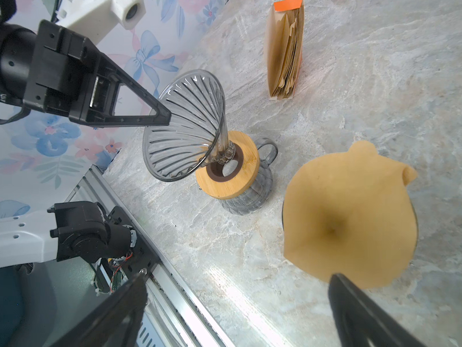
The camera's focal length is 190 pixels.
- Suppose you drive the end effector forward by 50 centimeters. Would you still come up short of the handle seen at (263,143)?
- no
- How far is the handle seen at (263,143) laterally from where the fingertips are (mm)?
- right by 54 millimeters
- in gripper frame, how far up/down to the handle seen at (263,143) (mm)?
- down by 40 millimeters
